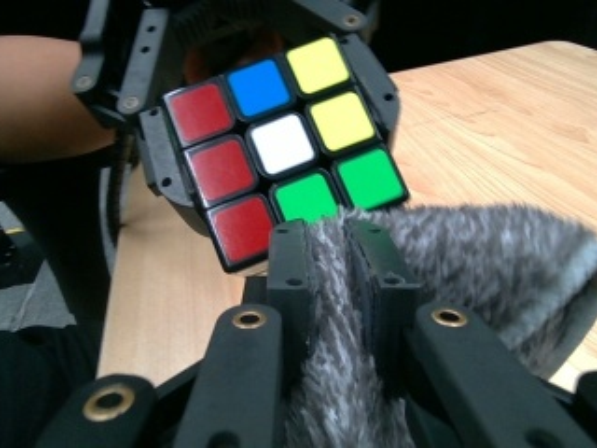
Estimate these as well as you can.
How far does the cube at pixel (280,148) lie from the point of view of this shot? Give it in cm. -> 12.4
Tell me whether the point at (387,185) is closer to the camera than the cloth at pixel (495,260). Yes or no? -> no
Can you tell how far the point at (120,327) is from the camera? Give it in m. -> 0.255
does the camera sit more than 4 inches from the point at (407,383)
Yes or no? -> no
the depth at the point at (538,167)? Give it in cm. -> 34.3
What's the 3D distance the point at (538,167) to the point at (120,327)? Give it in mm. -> 346
